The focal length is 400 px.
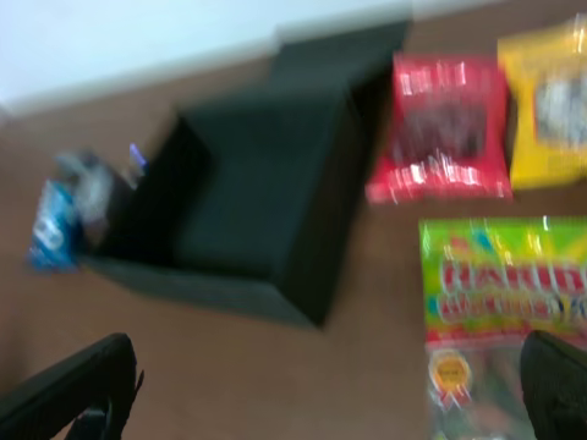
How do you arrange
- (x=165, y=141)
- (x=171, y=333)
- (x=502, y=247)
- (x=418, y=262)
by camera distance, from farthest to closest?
(x=165, y=141) → (x=171, y=333) → (x=418, y=262) → (x=502, y=247)

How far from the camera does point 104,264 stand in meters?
0.310

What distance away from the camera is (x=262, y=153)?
16.51 inches

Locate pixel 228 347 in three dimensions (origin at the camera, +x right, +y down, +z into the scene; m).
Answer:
(-0.052, 0.103, 0.326)

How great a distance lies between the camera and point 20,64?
0.834 m

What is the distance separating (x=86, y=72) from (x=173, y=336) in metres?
0.664

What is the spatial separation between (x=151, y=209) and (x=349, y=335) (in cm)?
21.5

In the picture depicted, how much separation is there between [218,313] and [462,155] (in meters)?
0.240

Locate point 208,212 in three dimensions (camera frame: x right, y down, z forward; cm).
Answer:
(-8.7, -0.8, 41.8)

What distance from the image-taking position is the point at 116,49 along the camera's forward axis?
28.75 inches

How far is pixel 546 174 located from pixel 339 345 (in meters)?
0.194

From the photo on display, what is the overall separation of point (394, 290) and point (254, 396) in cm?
12.9

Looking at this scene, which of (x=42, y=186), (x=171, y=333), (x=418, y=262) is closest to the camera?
(x=418, y=262)

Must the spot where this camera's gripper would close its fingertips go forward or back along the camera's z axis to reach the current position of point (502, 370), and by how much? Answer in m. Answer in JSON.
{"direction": "forward", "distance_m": 0.126}

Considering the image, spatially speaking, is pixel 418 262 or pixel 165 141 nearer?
pixel 418 262

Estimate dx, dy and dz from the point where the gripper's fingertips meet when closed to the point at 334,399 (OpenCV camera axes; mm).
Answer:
(21, 87, 173)

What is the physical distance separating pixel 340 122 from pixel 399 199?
0.083 metres

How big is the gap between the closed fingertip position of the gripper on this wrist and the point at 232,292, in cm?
18.2

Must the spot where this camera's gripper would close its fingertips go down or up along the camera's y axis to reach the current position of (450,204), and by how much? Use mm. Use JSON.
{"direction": "up", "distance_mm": 47}

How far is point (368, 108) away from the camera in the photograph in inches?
16.04

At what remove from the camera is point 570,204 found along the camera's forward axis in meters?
0.269

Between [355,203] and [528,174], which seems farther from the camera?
[355,203]

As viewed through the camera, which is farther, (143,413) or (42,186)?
(42,186)

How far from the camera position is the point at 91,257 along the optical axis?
32.2cm

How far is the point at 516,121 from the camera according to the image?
0.310 metres

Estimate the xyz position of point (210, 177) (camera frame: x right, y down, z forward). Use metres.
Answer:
(-0.090, -0.046, 0.443)

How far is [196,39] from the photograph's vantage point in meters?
0.662
